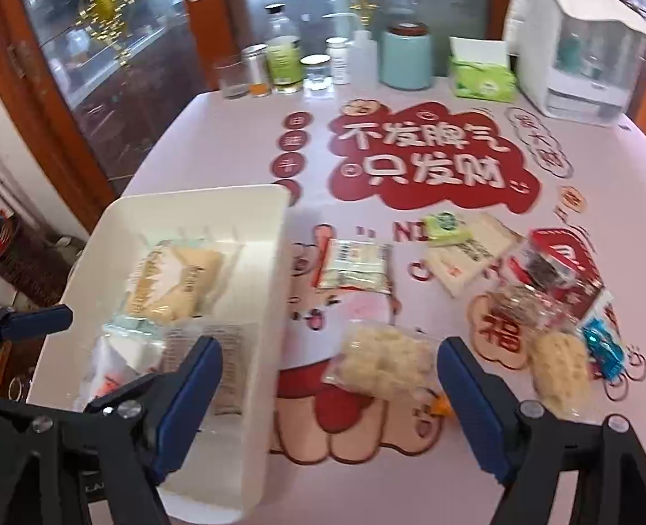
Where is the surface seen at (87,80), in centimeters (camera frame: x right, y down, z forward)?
(-70.8, -53.2, 70.1)

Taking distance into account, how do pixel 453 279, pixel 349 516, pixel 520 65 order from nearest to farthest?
pixel 349 516 → pixel 453 279 → pixel 520 65

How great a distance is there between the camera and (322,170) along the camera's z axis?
1.561ft

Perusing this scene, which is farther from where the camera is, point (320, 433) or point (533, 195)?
point (533, 195)

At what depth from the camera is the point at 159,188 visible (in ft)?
1.66

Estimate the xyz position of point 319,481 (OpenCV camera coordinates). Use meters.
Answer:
(-0.004, 0.189, 0.245)

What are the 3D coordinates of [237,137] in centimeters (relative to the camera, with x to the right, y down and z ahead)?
(-15.5, -22.4, 56.2)

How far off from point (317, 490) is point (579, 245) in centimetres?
41.9

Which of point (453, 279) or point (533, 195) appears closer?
point (453, 279)

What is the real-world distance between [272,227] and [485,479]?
0.34 meters

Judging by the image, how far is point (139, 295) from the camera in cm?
33.1

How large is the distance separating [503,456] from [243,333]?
0.26 m

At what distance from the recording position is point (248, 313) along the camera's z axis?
34.8 centimetres

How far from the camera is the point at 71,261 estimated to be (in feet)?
3.91

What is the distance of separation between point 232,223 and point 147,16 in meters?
0.68

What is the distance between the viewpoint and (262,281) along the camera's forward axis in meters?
0.37

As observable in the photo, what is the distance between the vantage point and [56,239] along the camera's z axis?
1185 mm

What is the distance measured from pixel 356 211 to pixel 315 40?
0.48 metres

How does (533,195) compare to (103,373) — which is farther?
(533,195)

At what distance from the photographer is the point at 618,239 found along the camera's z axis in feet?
1.12

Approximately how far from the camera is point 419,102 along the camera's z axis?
57.6cm

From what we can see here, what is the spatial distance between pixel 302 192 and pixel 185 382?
0.39m

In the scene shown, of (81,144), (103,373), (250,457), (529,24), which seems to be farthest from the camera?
(81,144)
